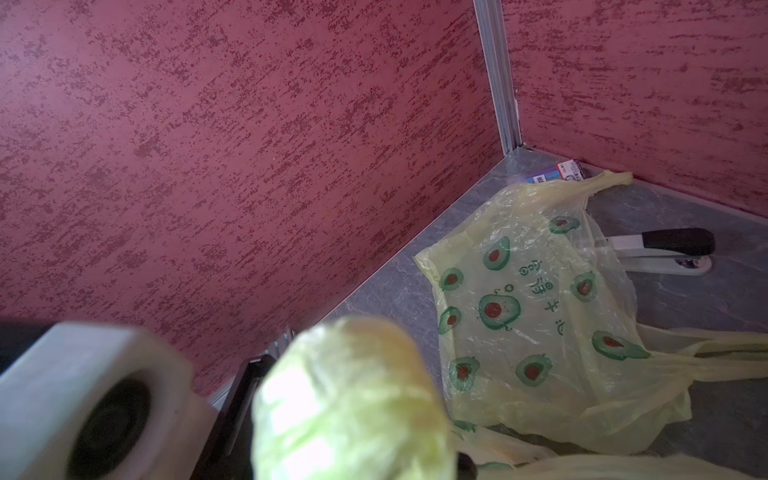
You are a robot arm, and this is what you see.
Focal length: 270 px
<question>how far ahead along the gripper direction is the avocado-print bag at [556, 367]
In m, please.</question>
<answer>0.189 metres.</answer>
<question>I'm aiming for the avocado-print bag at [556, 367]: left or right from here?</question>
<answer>Right.</answer>
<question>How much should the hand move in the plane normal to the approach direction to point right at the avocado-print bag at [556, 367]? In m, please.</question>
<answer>Right: 0.235 metres; down: 0.221 metres.</answer>
